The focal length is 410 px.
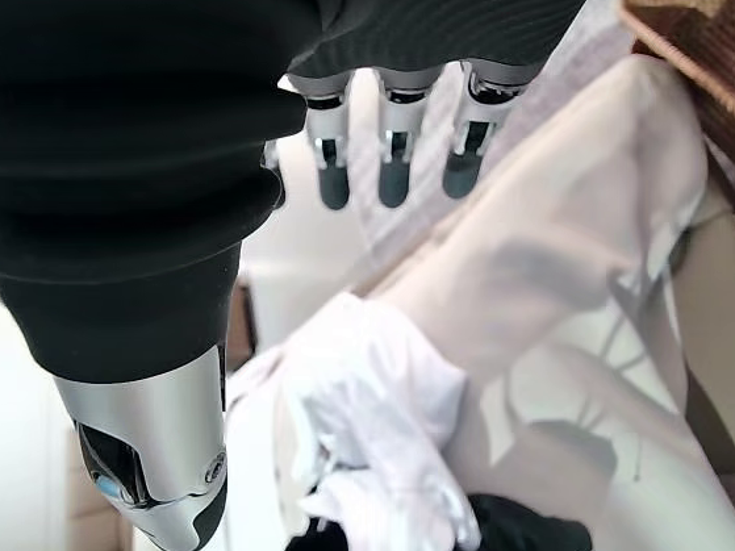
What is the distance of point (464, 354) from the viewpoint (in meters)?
0.382

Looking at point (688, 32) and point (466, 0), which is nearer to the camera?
point (466, 0)

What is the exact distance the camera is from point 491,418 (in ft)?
1.172

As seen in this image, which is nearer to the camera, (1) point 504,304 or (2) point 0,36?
(2) point 0,36

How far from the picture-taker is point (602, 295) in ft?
1.222

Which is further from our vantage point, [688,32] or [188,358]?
[688,32]

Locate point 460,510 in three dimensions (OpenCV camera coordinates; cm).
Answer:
(7.5, 18.8, 32.2)

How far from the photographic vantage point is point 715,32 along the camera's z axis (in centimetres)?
47.1

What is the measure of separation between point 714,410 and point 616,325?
0.367 ft

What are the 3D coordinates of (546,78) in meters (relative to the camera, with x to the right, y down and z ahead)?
(0.319, -0.352, 0.791)

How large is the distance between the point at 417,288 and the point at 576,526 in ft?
0.824

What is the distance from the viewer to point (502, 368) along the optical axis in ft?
1.208

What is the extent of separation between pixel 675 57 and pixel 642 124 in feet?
0.204

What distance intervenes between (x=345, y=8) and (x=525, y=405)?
35.2 centimetres

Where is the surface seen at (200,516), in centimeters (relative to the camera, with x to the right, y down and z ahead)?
(-3.4, 4.9, 7.7)

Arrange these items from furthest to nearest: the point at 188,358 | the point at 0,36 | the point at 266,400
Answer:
the point at 266,400
the point at 188,358
the point at 0,36

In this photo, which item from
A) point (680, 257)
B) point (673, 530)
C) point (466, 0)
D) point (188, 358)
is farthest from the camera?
point (680, 257)

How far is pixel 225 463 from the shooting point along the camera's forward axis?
8.0cm

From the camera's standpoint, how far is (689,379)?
1.248 feet

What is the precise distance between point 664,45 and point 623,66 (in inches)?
2.01

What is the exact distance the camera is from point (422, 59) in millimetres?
103

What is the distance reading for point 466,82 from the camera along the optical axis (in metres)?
0.133

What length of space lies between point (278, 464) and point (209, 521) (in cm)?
62.9
